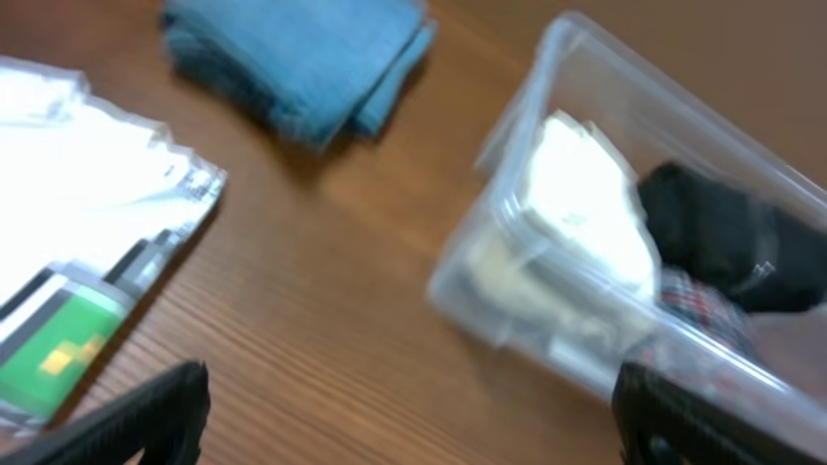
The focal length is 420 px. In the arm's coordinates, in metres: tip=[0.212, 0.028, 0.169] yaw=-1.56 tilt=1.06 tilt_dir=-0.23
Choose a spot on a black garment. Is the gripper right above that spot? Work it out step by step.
Black garment: at (747, 249)
Where the gripper would land: (284, 447)
Offset right in the picture ≈ 0.349 m
Offset up in the picture ≈ 0.159 m
Picture right, in the arm's axes = (cos(yaw), sin(yaw)) = (cos(-1.56), sin(-1.56)) = (0.011, -1.000)
Picture up, in the arm's axes = (-sin(yaw), cos(yaw)) = (1.000, 0.011)
Move = offset right × picture right + offset up × picture up = 0.349 × (0.011, -1.000) + 0.159 × (1.000, 0.011) = (0.163, -0.347) m
Target = tip + move = (0.212, 0.028) + (0.163, -0.347) = (0.375, -0.319) m
Distance to move = √(0.163² + (-0.347)²) = 0.383 m
Lined up (within 0.02 m)? 0.383 ≥ 0.02, so no
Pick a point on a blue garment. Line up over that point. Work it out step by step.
Blue garment: at (308, 60)
Where the gripper would land: (284, 447)
Offset right in the picture ≈ -0.036 m (as if seen from straight overhead; perspective puts the point's pixel right of the landing spot)
Offset up in the picture ≈ 0.276 m
Picture right, in the arm's axes = (cos(yaw), sin(yaw)) = (cos(-1.56), sin(-1.56)) = (0.011, -1.000)
Picture up, in the arm's axes = (-sin(yaw), cos(yaw)) = (1.000, 0.011)
Move = offset right × picture right + offset up × picture up = -0.036 × (0.011, -1.000) + 0.276 × (1.000, 0.011) = (0.276, 0.039) m
Target = tip + move = (0.212, 0.028) + (0.276, 0.039) = (0.488, 0.067) m
Distance to move = √(0.276² + 0.039²) = 0.279 m
Already lined up (within 0.02 m)? 0.279 ≥ 0.02, so no
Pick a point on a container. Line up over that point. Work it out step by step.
Container: at (592, 79)
Where the gripper would land: (284, 447)
Offset right in the picture ≈ 0.212 m
Offset up in the picture ≈ 0.310 m
Picture right, in the arm's axes = (cos(yaw), sin(yaw)) = (cos(-1.56), sin(-1.56)) = (0.011, -1.000)
Picture up, in the arm's axes = (-sin(yaw), cos(yaw)) = (1.000, 0.011)
Move = offset right × picture right + offset up × picture up = 0.212 × (0.011, -1.000) + 0.310 × (1.000, 0.011) = (0.312, -0.209) m
Target = tip + move = (0.212, 0.028) + (0.312, -0.209) = (0.524, -0.181) m
Distance to move = √(0.312² + (-0.209)²) = 0.376 m
Already lined up (within 0.02 m)? 0.376 ≥ 0.02, so no
